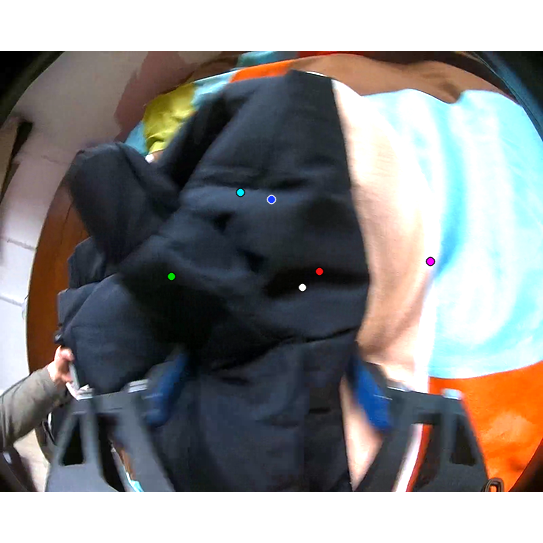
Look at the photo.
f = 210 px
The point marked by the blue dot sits 7.9 cm from the camera.
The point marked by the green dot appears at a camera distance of 8.1 cm.
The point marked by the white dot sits 8.9 cm from the camera.
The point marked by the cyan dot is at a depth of 8.3 cm.
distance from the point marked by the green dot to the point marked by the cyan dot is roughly 4.6 cm
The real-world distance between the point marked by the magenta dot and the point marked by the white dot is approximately 8.9 cm.
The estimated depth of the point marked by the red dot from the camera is 8.6 cm.
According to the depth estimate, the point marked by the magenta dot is 10.0 cm from the camera.
